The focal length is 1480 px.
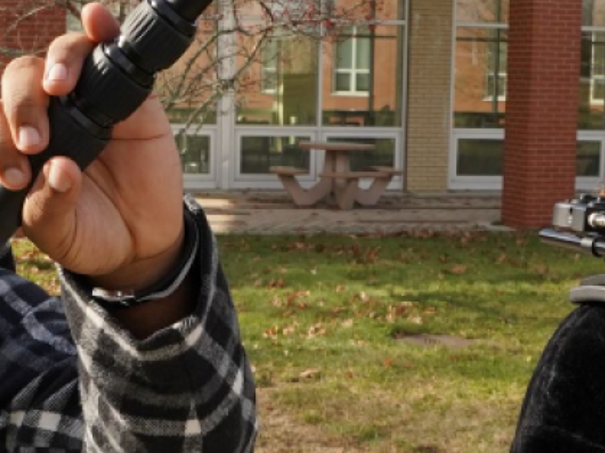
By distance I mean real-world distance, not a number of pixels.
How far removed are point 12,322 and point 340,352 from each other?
6.86 meters

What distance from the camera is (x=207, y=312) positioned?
1.63 meters

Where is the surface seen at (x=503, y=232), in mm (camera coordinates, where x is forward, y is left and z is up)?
(16084, -2182, -71)

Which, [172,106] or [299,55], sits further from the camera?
[299,55]

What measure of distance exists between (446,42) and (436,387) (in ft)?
45.2

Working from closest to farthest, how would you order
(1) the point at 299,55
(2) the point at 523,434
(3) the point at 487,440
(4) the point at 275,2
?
(2) the point at 523,434 < (3) the point at 487,440 < (4) the point at 275,2 < (1) the point at 299,55

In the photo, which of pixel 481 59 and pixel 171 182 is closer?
pixel 171 182

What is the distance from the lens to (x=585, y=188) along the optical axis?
21824 millimetres

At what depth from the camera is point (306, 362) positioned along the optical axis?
847 centimetres

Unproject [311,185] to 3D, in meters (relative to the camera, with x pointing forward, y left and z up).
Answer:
(20.39, -0.12, 0.57)

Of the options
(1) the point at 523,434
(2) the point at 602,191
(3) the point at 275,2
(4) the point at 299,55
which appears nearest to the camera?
(1) the point at 523,434

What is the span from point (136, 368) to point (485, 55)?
20.3m

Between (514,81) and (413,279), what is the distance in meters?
5.60

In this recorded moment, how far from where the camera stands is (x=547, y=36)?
16.7m

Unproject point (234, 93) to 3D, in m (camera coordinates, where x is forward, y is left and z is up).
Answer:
(16.85, 0.77, 1.52)

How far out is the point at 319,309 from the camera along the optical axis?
10.3 metres

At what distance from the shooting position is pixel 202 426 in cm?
171

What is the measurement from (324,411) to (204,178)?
45.4 ft

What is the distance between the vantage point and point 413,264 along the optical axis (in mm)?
13005

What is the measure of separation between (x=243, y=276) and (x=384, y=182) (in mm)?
7343

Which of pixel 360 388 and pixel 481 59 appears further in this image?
pixel 481 59

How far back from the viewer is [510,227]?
16.8 metres

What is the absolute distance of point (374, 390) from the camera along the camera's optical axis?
782 cm
